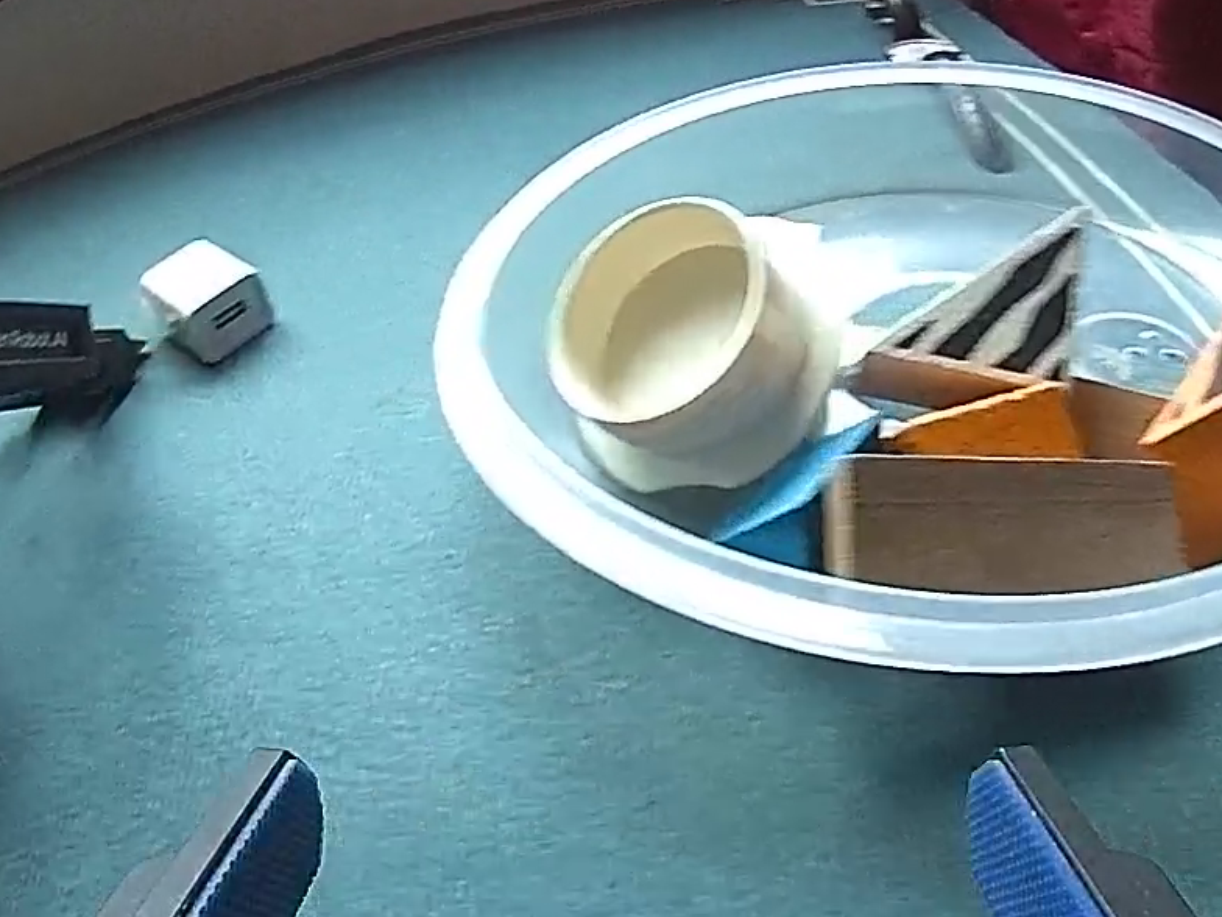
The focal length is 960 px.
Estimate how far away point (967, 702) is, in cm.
15.6
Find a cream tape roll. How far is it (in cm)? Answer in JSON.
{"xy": [672, 337], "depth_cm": 19.7}
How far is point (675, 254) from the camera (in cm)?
19.8
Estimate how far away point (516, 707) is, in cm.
17.1
